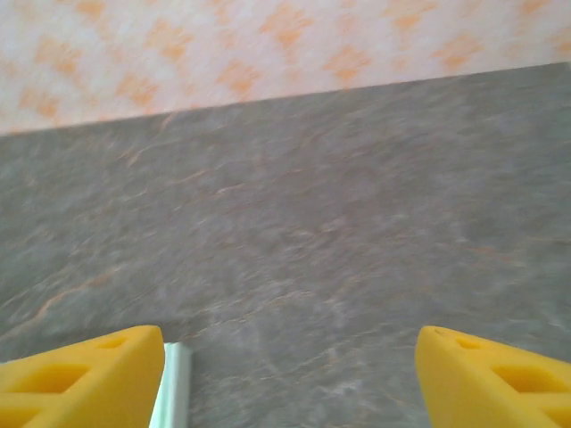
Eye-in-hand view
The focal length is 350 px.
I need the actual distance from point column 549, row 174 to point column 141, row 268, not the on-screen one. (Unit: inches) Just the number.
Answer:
18
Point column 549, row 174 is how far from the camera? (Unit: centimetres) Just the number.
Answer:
37
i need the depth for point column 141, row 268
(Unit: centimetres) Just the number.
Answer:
37
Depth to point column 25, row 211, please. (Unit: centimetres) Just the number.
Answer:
43
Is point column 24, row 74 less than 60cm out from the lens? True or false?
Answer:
true
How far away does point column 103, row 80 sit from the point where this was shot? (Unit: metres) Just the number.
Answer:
0.46
